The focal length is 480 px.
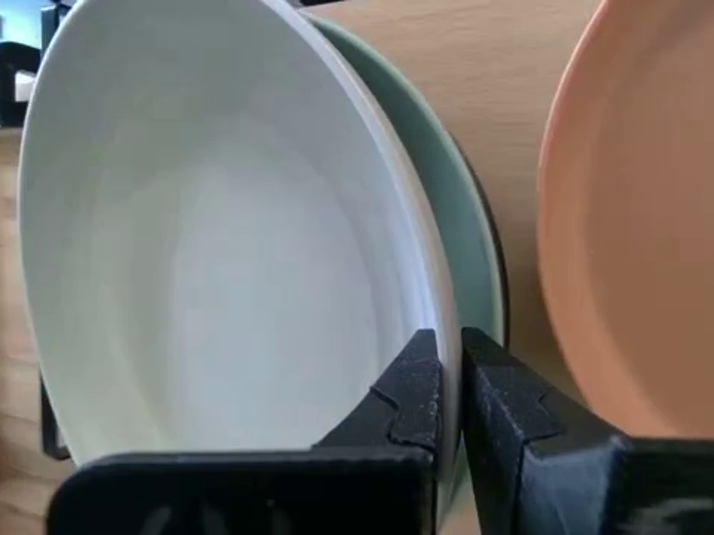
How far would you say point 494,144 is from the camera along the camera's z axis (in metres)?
0.167

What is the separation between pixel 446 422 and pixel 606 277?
7.9 cm

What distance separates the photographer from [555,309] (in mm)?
124

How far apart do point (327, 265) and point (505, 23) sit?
0.105 metres

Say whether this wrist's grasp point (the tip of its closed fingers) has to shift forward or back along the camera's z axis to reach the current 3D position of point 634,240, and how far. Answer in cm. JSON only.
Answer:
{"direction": "forward", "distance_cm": 2.4}

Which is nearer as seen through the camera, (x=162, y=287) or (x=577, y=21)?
(x=577, y=21)

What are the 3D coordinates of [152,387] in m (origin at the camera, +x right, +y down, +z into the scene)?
(-0.078, 0.046, 0.193)

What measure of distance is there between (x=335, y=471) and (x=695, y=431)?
0.139 metres

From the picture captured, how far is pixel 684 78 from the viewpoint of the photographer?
0.409 feet

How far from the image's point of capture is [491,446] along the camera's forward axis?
7.4 centimetres

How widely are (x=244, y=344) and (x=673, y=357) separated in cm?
13.5

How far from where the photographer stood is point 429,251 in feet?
0.288

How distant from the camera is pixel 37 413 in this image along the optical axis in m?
0.539

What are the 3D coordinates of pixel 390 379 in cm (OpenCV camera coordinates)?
(0.6, 1.8, 7.7)

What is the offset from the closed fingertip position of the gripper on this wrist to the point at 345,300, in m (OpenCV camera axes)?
(-0.024, -0.009, 0.036)

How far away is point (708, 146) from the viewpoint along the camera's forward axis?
4.96 inches

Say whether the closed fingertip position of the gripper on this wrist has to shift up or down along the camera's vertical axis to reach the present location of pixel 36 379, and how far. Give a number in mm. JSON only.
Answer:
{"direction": "down", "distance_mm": 100}

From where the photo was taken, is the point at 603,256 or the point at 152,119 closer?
the point at 603,256

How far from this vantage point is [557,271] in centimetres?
12.6

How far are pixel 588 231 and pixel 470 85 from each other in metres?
0.071

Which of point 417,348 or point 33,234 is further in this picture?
point 33,234

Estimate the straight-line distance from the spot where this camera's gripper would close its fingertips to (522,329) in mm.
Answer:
68

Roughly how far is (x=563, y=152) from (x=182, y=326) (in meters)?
0.145

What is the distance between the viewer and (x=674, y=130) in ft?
0.417

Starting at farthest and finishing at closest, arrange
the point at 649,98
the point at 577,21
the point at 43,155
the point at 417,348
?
the point at 43,155 → the point at 577,21 → the point at 649,98 → the point at 417,348

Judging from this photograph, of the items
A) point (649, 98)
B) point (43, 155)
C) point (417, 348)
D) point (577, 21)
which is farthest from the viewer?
point (43, 155)

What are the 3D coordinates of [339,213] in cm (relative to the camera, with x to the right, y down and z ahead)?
(-0.5, -1.6, 14.0)
